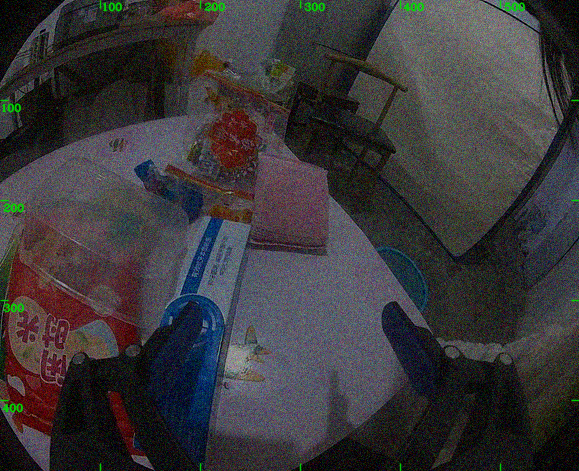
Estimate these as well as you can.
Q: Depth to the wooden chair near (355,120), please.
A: 0.922 meters
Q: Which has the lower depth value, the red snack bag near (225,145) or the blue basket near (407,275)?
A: the red snack bag
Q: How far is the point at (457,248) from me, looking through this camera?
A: 1.114 meters
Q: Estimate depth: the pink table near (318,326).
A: 0.192 meters
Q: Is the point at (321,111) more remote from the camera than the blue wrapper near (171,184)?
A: yes
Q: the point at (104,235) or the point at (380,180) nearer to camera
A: the point at (104,235)
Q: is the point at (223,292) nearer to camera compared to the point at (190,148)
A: yes
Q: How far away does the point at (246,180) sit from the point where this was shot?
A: 0.250 meters
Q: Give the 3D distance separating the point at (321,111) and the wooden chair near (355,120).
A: 0.191 meters
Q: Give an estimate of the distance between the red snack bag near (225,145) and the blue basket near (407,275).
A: 0.721 meters
